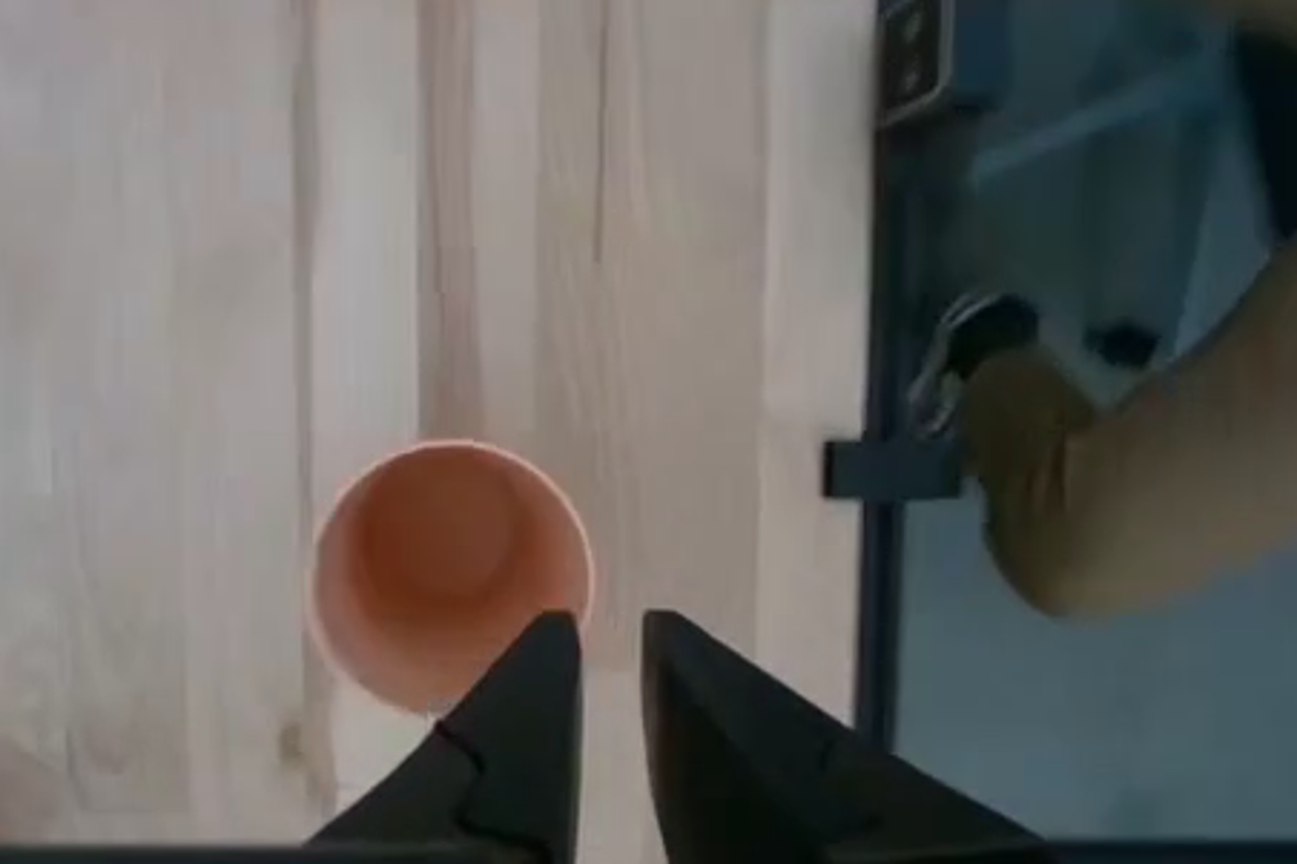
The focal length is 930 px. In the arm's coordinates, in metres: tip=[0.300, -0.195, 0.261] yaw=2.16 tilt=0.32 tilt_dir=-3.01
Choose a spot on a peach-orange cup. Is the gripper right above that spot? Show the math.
Peach-orange cup: at (451, 543)
Spot straight below the gripper: (458, 503)
Offset right in the image ≈ -0.003 m
Offset up in the image ≈ -0.016 m
Image right, in the arm's axes = (cos(yaw), sin(yaw)) = (cos(2.16), sin(2.16)) = (-0.556, 0.831)
Image up, in the arm's axes = (-sin(yaw), cos(yaw)) = (-0.831, -0.556)
Move = offset right × image right + offset up × image up = -0.003 × (-0.556, 0.831) + (-0.016) × (-0.831, -0.556) = (0.015, 0.006) m
Goal = tip + move = (0.300, -0.195) + (0.015, 0.006) = (0.315, -0.189) m
Length of the move = √(0.015² + 0.006²) = 0.016 m
Lined up (within 0.02 m)? 0.016 < 0.02, so yes
